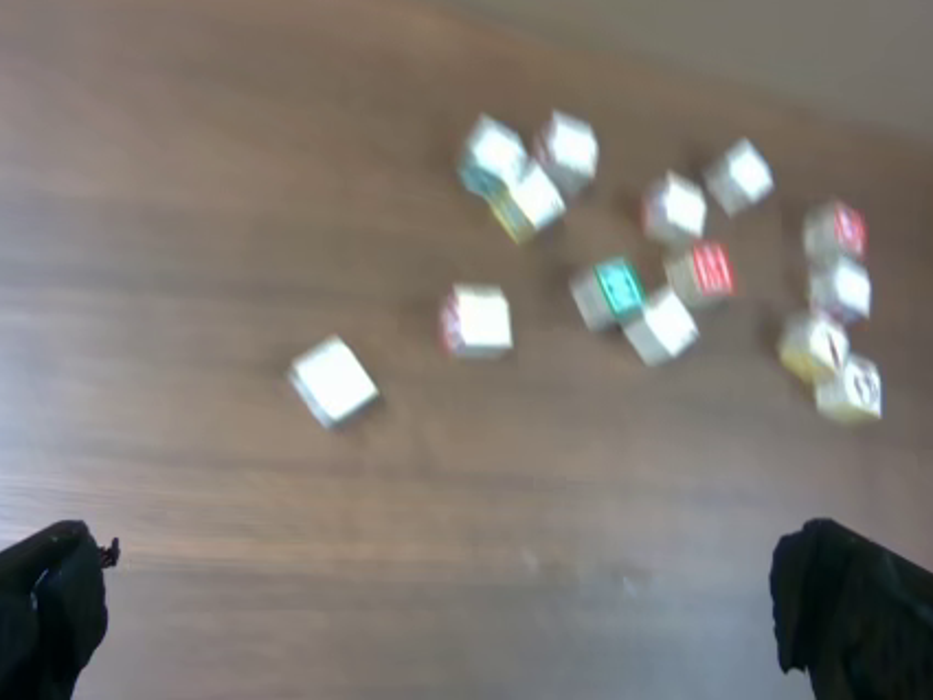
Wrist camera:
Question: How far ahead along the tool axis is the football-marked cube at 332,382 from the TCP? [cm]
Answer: Along the gripper's pointing direction, the football-marked cube at 332,382 lies ahead of the fingertips by 24.9 centimetres.

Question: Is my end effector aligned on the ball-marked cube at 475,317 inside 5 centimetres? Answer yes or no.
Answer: no

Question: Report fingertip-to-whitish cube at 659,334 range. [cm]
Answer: The whitish cube at 659,334 sits 38.4 centimetres from the gripper's fingertips.

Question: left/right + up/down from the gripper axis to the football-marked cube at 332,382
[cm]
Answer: The sideways and vertical offset from the gripper's axis to the football-marked cube at 332,382 is 6.2 centimetres left and 12.9 centimetres down.

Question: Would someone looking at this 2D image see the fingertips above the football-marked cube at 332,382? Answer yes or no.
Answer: No.

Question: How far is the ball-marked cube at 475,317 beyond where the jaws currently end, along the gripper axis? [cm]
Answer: Moving straight along its axis, the tool tip reaches the level of the ball-marked cube at 475,317 after 29.9 centimetres.

